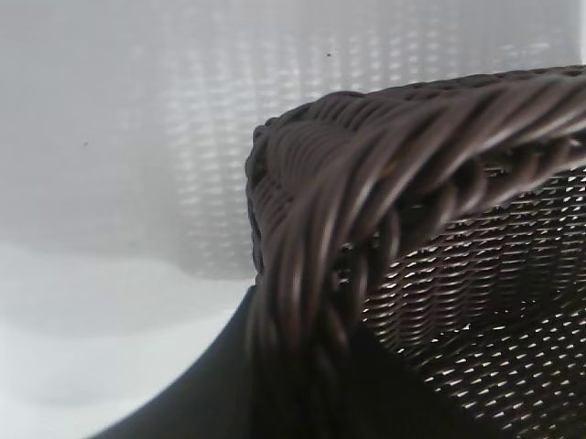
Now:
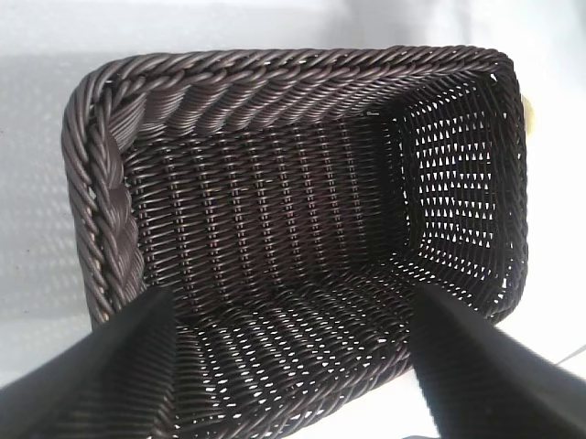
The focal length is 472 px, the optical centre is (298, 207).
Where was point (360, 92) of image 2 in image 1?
out of view
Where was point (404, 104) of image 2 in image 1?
out of view
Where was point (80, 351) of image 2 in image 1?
on the gripper
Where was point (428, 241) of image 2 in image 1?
out of view
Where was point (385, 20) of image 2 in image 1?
out of view
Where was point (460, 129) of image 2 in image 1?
out of view
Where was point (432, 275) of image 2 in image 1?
out of view
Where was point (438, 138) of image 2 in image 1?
out of view
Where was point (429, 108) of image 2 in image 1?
out of view
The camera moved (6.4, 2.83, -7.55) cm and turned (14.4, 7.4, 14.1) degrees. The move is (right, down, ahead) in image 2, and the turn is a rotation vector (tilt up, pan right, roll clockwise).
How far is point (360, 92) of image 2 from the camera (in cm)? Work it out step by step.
In image 1: out of view, so can't triangulate
Estimated depth ~ 29.1 cm
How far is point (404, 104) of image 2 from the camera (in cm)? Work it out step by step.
In image 1: out of view, so can't triangulate
Estimated depth ~ 35.3 cm
